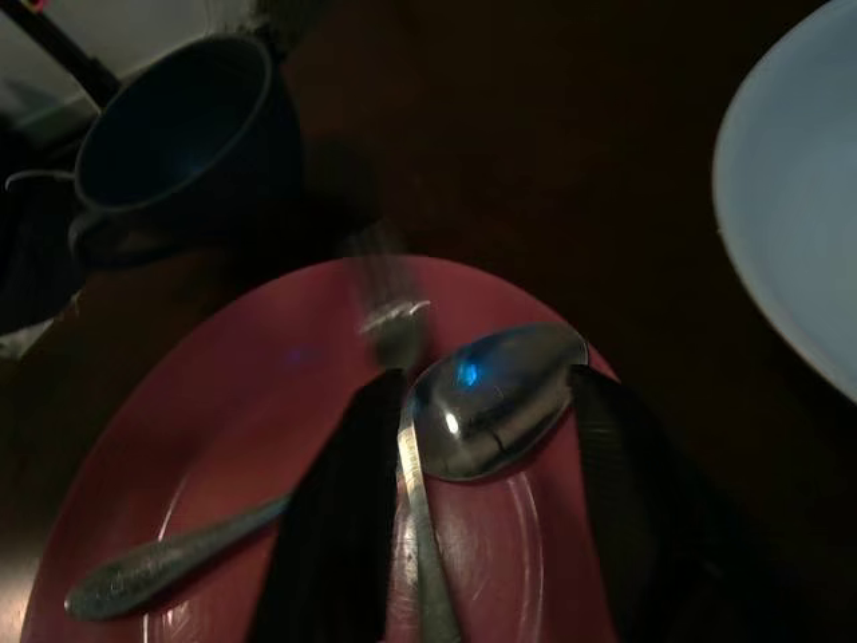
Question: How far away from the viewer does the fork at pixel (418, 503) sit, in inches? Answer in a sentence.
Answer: Measured from the camera, the fork at pixel (418, 503) is 6.3 inches away.

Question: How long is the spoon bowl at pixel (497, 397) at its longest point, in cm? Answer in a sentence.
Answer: Tip to tip, the spoon bowl at pixel (497, 397) measures about 5.8 centimetres.

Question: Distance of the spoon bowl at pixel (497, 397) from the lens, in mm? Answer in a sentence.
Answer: In this image, the depth of the spoon bowl at pixel (497, 397) is roughly 162 millimetres.

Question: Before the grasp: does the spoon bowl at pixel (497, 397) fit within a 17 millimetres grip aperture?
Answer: no

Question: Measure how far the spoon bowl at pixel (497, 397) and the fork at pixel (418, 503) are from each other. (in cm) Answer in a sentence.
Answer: The vector from the spoon bowl at pixel (497, 397) to the fork at pixel (418, 503) has a length of 3.9 centimetres.

